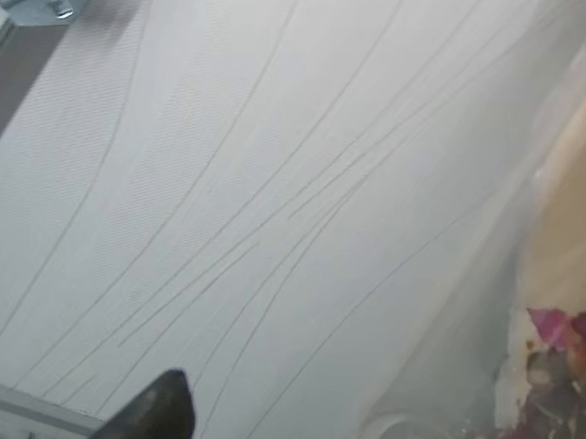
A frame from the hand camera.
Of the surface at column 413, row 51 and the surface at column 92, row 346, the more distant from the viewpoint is the surface at column 92, row 346.
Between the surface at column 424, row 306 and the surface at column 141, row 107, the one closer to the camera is the surface at column 141, row 107.
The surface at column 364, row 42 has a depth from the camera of 47 centimetres.
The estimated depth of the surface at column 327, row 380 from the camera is 62 centimetres.
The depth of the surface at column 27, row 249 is 53 centimetres.
